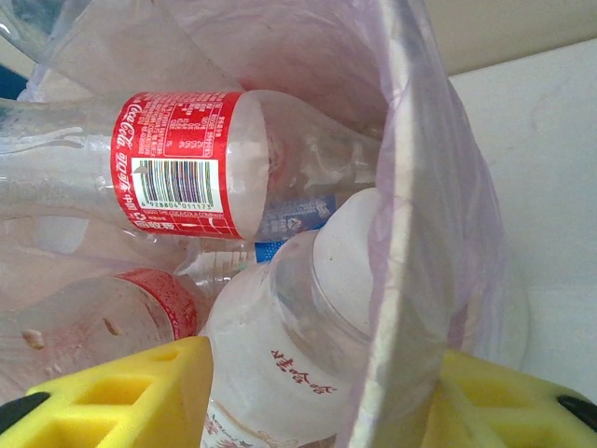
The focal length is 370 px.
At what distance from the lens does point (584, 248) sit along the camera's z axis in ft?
0.961

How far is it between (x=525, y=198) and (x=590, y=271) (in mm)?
77

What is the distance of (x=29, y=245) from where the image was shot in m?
0.240

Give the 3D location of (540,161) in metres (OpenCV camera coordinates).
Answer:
(0.222, -0.057, 0.331)

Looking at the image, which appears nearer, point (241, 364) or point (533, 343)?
point (241, 364)

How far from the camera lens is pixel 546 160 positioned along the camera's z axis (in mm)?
329

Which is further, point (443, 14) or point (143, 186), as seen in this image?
point (443, 14)

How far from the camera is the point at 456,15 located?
34.9 centimetres

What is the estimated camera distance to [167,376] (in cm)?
7.0

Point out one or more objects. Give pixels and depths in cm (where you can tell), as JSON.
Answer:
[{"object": "pale lilac liner", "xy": [410, 187], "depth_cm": 6.3}, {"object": "milky bottle", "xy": [288, 317]}]

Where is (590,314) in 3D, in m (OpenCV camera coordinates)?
(0.226, 0.069, 0.278)

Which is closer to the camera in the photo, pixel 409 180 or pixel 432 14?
pixel 409 180

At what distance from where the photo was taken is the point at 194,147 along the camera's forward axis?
0.128 m

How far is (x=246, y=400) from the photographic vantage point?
0.446ft

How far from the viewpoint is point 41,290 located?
0.245 meters

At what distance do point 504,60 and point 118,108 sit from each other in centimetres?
39.7

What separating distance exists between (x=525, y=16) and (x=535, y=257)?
0.225 metres

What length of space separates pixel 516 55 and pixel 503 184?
0.474 feet
